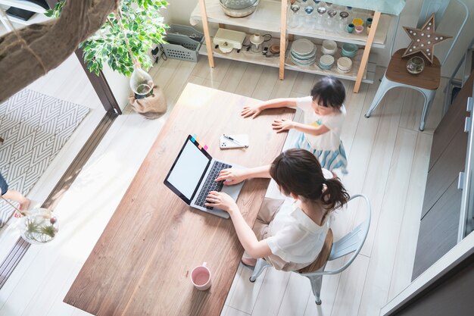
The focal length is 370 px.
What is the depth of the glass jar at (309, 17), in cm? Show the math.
Edge pixels: (309, 5), (307, 26)
True size ≈ 16.5 cm
Size in pixels = √((309 − 307)² + (26 − 5)²) = 21 px
Depth = focal length × true size / size in pixels = 370 × 16.5 / 21 = 290.7 cm
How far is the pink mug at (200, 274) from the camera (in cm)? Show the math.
Edge pixels: (203, 262), (203, 290)
True size ≈ 12.0 cm
Size in pixels = 290 − 262 = 28 px
Depth = focal length × true size / size in pixels = 370 × 12.0 / 28 = 158.6 cm
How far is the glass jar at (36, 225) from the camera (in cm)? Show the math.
Edge pixels: (19, 225), (58, 225)
True size ≈ 25.0 cm
Size in pixels = 58 − 19 = 39 px
Depth = focal length × true size / size in pixels = 370 × 25.0 / 39 = 237.2 cm
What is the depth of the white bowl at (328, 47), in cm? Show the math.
Edge pixels: (321, 47), (337, 47)
True size ≈ 13.7 cm
Size in pixels = 337 − 321 = 16 px
Depth = focal length × true size / size in pixels = 370 × 13.7 / 16 = 316.8 cm
